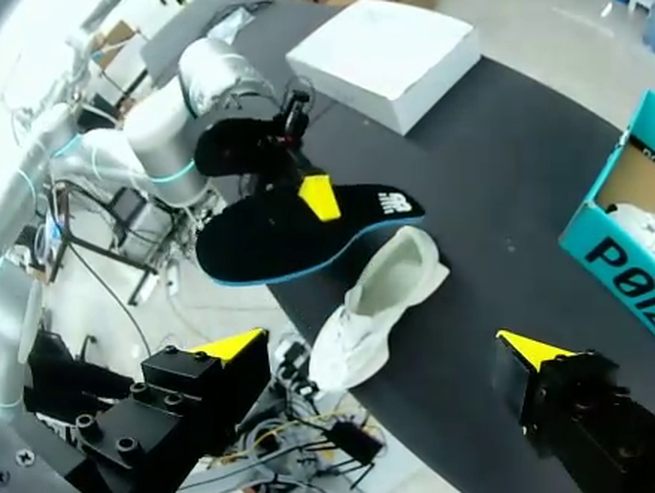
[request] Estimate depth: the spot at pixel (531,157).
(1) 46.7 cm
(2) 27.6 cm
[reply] 1
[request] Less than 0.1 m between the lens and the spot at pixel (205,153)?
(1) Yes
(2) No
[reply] 2
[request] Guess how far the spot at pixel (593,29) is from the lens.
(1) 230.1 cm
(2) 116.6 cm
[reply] 2
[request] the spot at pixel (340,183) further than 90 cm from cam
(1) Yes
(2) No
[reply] 2
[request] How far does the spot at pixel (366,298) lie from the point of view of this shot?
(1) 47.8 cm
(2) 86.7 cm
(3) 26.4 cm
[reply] 1
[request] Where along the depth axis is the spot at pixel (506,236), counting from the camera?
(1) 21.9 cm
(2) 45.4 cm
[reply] 2
